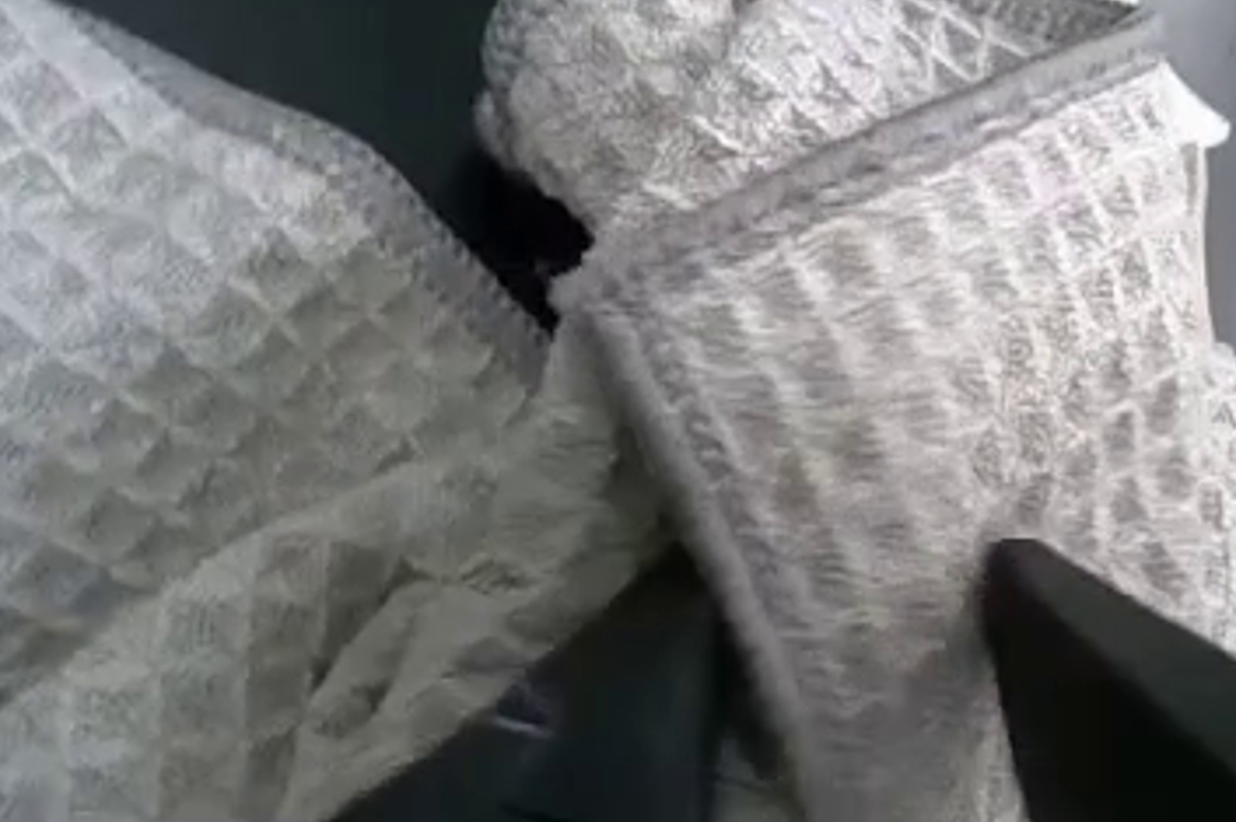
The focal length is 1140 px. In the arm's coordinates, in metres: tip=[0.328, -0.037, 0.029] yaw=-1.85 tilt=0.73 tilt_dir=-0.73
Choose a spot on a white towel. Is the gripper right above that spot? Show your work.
White towel: at (849, 309)
Spot straight below the gripper: (881, 594)
Offset right in the picture ≈ -0.010 m
Offset up in the picture ≈ 0.022 m
Picture right, in the arm's axes = (cos(yaw), sin(yaw)) = (cos(-1.85), sin(-1.85)) = (-0.276, -0.961)
Picture up, in the arm's axes = (-sin(yaw), cos(yaw)) = (0.961, -0.276)
Move = offset right * picture right + offset up * picture up = -0.010 * (-0.276, -0.961) + 0.022 * (0.961, -0.276) = (0.024, 0.004) m
Goal = tip + move = (0.328, -0.037) + (0.024, 0.004) = (0.352, -0.033) m
Length of the move = sqrt(0.024^2 + 0.004^2) = 0.024 m
Lined up (within 0.02 m)? 0.024 >= 0.02, so no
